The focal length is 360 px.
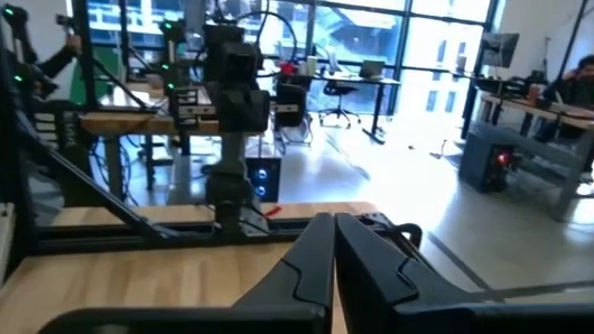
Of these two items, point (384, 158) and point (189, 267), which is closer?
point (189, 267)

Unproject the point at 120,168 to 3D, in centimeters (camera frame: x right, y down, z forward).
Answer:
(-80.0, 0.8, 167.2)

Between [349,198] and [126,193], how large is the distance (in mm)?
1699

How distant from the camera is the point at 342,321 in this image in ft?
1.861

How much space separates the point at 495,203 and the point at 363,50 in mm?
2455

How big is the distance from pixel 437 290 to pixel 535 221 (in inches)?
133.59

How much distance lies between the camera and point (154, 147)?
10.115 ft

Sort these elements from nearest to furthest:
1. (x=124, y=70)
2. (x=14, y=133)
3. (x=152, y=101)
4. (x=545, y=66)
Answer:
(x=14, y=133) < (x=152, y=101) < (x=124, y=70) < (x=545, y=66)

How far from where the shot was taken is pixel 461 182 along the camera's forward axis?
11.654ft

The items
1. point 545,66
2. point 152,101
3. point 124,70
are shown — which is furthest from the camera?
point 545,66

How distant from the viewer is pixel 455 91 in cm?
478.4

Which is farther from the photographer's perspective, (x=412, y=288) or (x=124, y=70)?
(x=124, y=70)

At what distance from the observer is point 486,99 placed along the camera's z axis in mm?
3501

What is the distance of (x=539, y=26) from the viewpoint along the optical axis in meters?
4.029

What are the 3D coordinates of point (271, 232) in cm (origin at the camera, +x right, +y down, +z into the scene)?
(-5.2, 13.7, 76.7)

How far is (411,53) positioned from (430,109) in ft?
2.581

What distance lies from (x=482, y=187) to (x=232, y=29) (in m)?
3.359

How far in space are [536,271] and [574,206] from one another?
1.428 m

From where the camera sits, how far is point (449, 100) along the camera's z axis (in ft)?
15.832

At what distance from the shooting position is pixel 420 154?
425.3cm

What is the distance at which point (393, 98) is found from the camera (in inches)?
188.45

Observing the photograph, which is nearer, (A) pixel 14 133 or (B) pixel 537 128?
(A) pixel 14 133

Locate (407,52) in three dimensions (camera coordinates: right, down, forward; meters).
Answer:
(1.413, -1.468, 4.637)
